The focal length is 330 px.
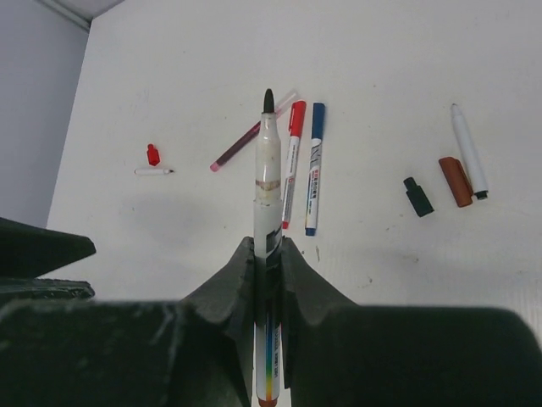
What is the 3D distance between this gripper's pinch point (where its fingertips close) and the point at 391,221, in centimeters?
17.6

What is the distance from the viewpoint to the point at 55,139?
74.4 cm

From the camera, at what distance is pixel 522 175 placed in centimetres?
24.3

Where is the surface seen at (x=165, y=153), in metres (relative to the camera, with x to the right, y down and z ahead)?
(-0.159, -0.078, 0.490)

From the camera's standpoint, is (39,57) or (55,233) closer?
(55,233)

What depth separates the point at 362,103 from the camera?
327 mm

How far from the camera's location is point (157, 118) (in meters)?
0.52

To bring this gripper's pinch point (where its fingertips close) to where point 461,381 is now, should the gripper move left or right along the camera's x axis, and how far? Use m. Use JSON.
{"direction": "right", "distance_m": 0.019}

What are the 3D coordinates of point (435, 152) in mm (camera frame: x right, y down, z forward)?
(139, -46, 280)

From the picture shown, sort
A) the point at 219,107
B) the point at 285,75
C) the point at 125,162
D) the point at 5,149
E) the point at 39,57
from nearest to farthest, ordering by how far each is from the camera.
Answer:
the point at 285,75, the point at 219,107, the point at 125,162, the point at 5,149, the point at 39,57

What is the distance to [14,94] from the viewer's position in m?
0.68

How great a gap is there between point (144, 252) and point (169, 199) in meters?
0.09

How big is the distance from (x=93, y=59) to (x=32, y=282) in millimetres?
651

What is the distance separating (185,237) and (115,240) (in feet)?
0.53

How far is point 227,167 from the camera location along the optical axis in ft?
1.35

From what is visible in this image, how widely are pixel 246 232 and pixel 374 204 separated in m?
0.15

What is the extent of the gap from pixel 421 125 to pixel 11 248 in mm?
355

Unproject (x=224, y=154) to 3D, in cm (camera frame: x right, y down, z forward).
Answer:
(-5.9, -6.3, 40.8)

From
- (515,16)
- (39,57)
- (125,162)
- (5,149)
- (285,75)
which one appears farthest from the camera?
(39,57)

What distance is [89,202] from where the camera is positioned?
1.928ft

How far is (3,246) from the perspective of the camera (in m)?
0.25

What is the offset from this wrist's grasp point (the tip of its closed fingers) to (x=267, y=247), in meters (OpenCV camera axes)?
(0.000, -0.003, -0.032)

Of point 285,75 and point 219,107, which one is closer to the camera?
point 285,75

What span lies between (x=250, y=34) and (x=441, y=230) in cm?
34.7

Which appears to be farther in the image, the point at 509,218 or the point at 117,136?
the point at 117,136

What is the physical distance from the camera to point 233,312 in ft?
0.22

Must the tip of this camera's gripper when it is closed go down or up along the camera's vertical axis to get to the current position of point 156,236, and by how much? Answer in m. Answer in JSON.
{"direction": "down", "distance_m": 0.026}
